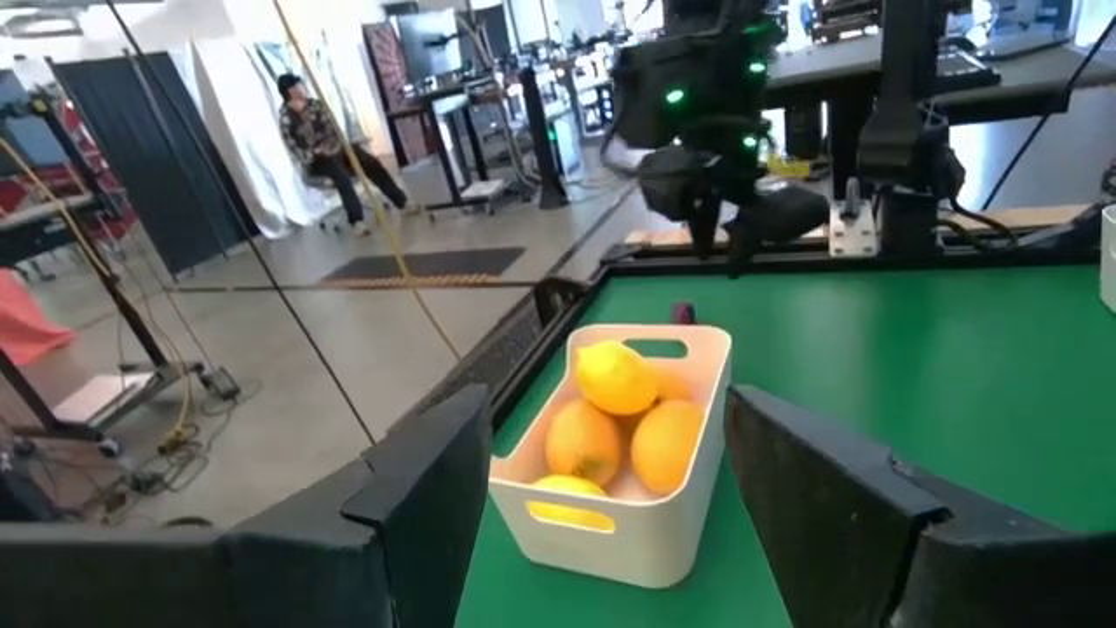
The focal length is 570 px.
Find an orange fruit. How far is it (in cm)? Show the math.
Location: (583, 436)
Opposite edges: (547, 431), (621, 451)
Size in pixels = √((621 - 547)² + (451 - 431)²) = 77 px
True size ≈ 5.6 cm
Depth = focal length × true size / size in pixels = 570 × 5.6 / 77 = 41.5 cm
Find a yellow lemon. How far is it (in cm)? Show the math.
Location: (618, 381)
Opposite edges: (576, 377), (656, 377)
Size in pixels = 656 - 576 = 80 px
True size ≈ 5.9 cm
Depth = focal length × true size / size in pixels = 570 × 5.9 / 80 = 42.0 cm
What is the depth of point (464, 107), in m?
4.035
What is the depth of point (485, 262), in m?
3.335
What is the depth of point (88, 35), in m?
4.320
